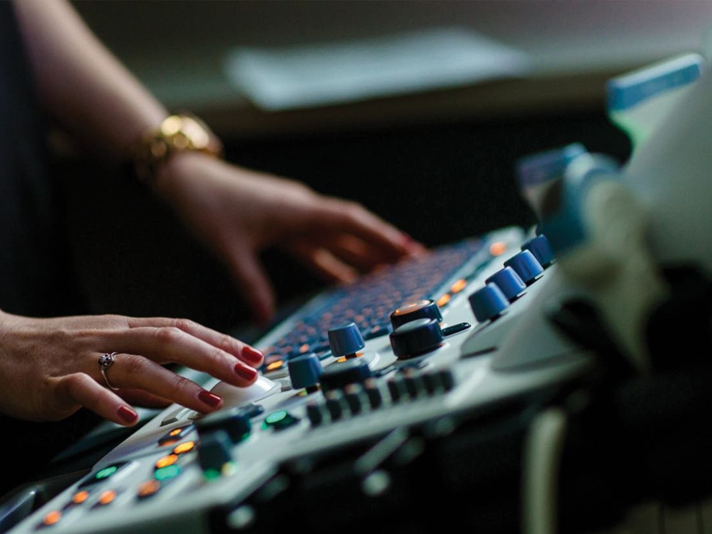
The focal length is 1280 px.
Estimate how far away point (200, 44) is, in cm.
112.0
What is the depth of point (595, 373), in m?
0.506
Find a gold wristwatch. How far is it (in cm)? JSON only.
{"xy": [172, 144], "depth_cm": 94.4}
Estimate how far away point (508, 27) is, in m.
1.098
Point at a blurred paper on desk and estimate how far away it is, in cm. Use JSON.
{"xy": [368, 66], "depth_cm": 114.1}
